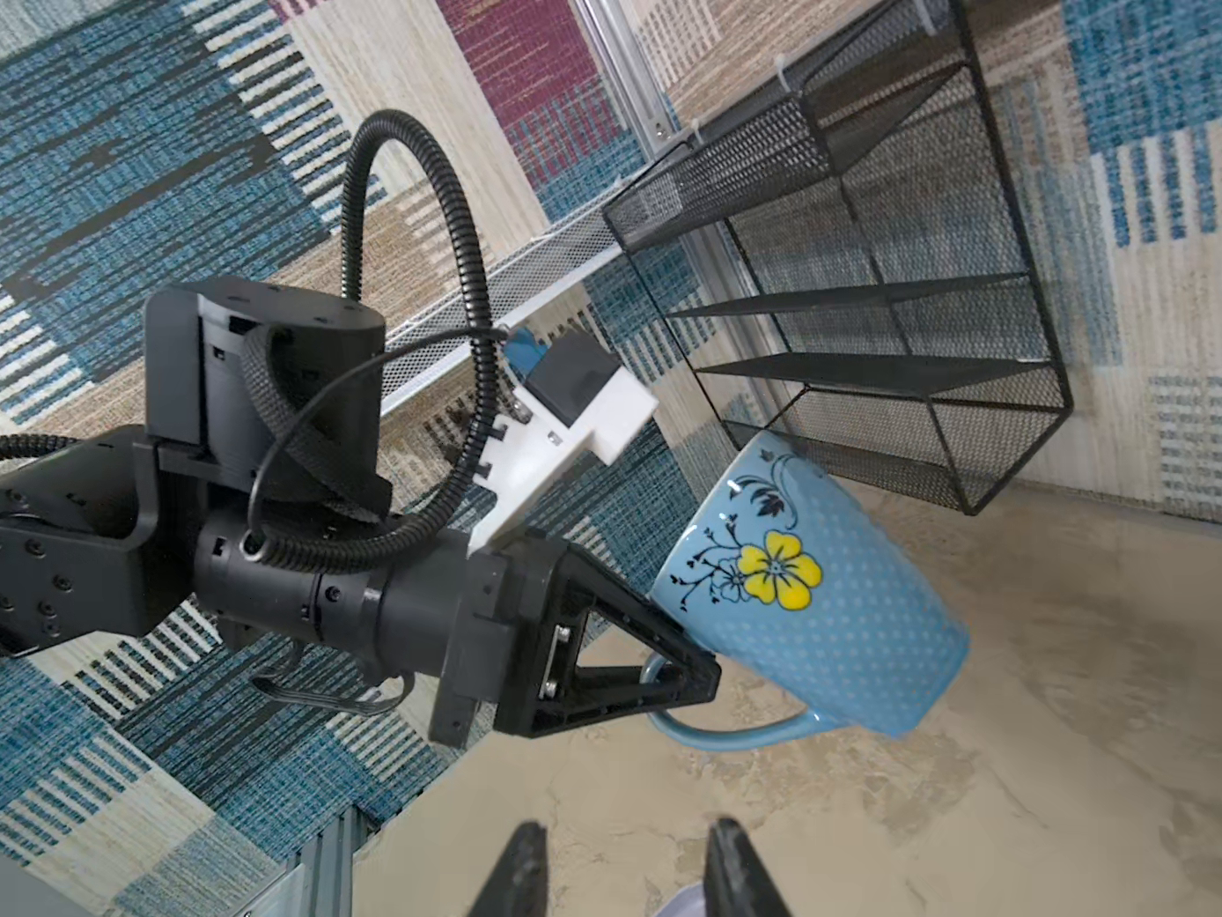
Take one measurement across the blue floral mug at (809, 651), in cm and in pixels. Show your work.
Actual size ≈ 11.2 cm
Edge pixels: (673, 548), (911, 728)
Apparent size = √((911 - 673)² + (728 - 548)²) = 298 px
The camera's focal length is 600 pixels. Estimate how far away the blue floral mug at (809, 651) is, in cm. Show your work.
Distance from the camera = focal length · actual size / apparent size = 600 · 11.2 / 298 = 22.6 cm
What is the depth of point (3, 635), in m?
0.233
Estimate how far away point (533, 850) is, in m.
0.086
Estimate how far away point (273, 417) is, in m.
0.203
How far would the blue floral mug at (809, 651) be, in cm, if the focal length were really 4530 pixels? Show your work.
Distance from the camera = focal length · actual size / apparent size = 4530 · 11.2 / 298 = 170.3 cm
